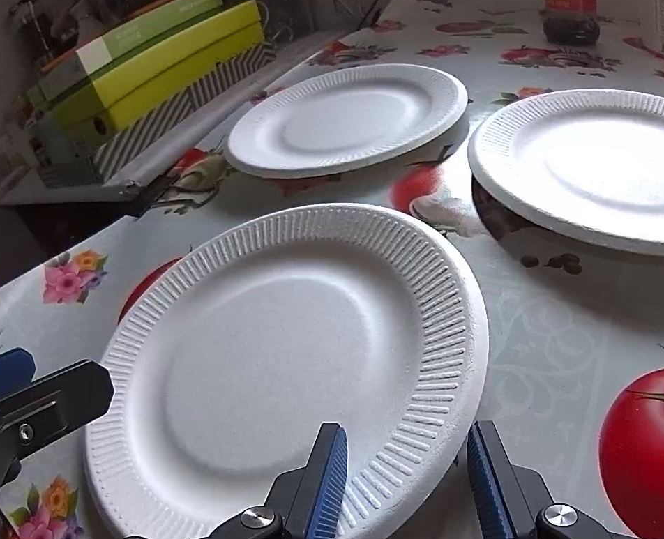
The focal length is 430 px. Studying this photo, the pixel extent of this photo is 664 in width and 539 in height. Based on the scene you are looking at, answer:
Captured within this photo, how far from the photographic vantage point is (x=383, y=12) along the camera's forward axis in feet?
1.834

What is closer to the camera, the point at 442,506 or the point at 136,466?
the point at 442,506

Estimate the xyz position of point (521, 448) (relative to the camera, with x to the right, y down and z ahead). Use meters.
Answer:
(0.056, 0.053, 0.112)

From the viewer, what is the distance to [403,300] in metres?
0.158

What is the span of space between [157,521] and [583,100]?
1.067 feet

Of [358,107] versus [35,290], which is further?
[358,107]

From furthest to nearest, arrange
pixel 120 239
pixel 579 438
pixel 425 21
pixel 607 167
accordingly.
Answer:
pixel 425 21, pixel 120 239, pixel 607 167, pixel 579 438

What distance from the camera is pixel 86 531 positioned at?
0.134m

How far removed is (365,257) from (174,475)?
0.380 ft

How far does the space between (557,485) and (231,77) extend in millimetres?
580

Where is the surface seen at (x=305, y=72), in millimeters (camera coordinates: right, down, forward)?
(-36, -220, 445)

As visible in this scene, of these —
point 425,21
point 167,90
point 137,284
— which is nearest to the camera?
point 137,284

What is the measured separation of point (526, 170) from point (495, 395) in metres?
0.127

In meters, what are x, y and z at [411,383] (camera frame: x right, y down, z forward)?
(0.025, 0.036, 0.131)

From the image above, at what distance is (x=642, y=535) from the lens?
0.078 m

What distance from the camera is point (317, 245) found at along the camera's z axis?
195 mm

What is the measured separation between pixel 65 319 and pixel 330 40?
55.9 cm

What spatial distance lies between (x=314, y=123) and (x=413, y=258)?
0.192 metres

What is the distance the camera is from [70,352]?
8.64 inches

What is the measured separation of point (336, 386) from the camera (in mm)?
148

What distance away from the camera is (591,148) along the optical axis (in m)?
0.207

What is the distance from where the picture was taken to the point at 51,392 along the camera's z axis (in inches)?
4.16
